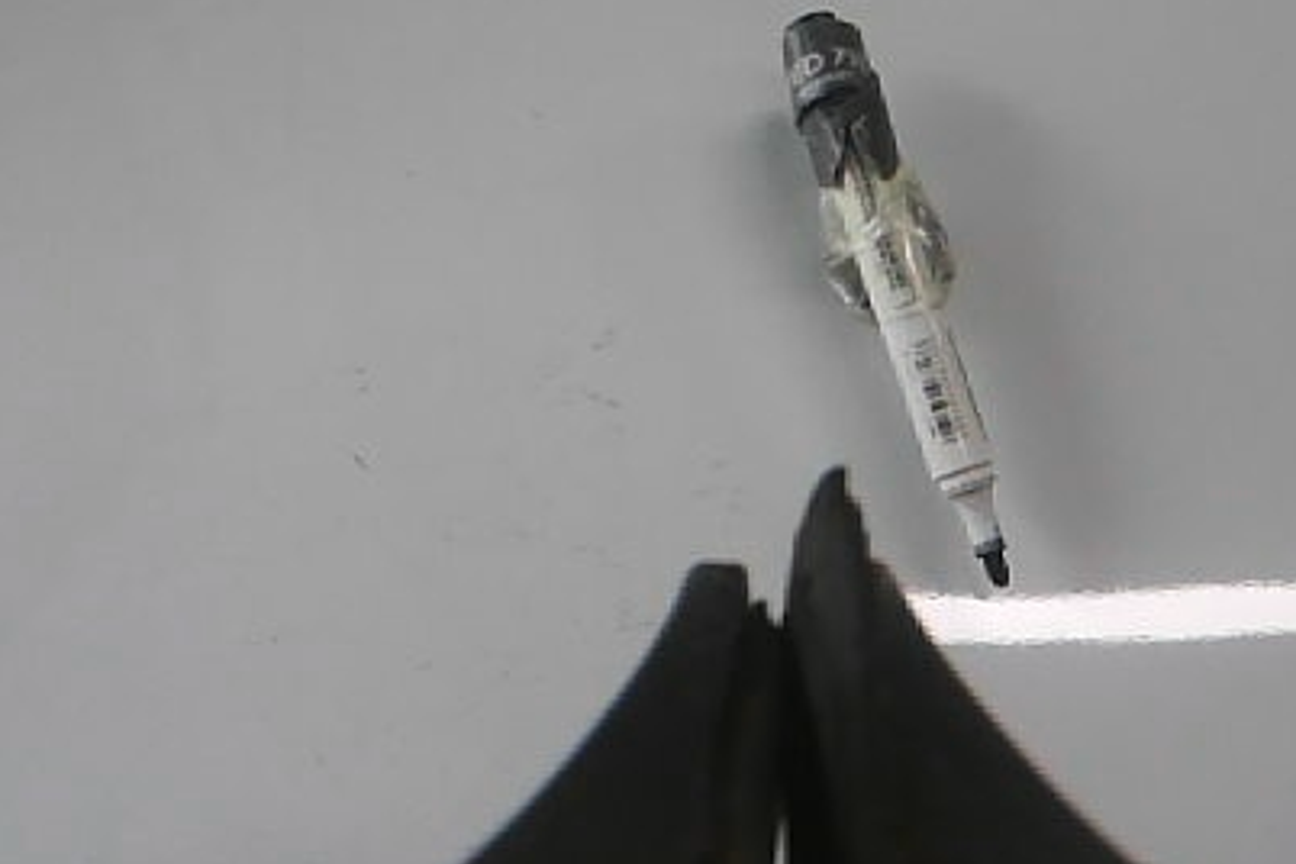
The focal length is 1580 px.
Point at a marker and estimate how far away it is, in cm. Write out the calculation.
Location: (891, 259)
Edges: (788, 26), (992, 496)
Apparent size = sqrt((992 - 788)^2 + (496 - 26)^2) = 512 px
True size: about 11.9 cm
Depth = focal length * true size / apparent size = 1580 * 11.9 / 512 = 36.7 cm
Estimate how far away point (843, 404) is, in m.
0.376
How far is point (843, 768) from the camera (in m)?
0.094
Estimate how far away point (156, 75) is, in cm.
39.8
